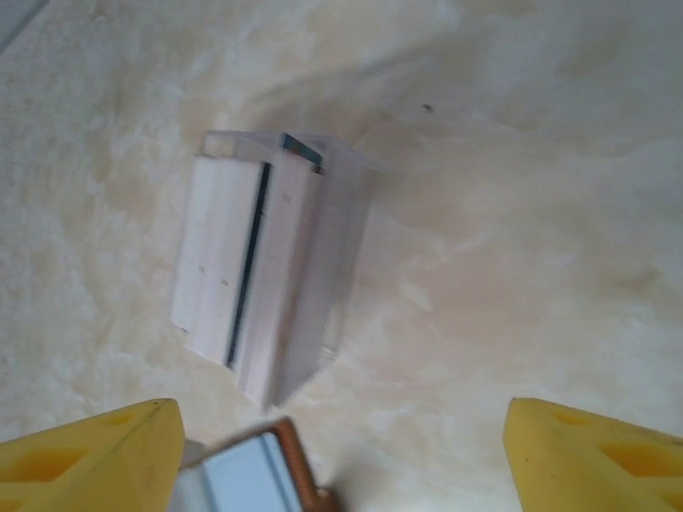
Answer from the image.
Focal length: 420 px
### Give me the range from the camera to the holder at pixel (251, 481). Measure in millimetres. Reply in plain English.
The range from the camera to the holder at pixel (251, 481) is 239 millimetres.

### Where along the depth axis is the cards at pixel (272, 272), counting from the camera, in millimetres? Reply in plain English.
The cards at pixel (272, 272) is at a depth of 142 millimetres.

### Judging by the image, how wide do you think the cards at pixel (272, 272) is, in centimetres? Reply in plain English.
The cards at pixel (272, 272) has a width of 8.6 centimetres.

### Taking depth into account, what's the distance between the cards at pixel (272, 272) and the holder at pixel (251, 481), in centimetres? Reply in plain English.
The Euclidean distance from the cards at pixel (272, 272) to the holder at pixel (251, 481) measures 16.0 centimetres.

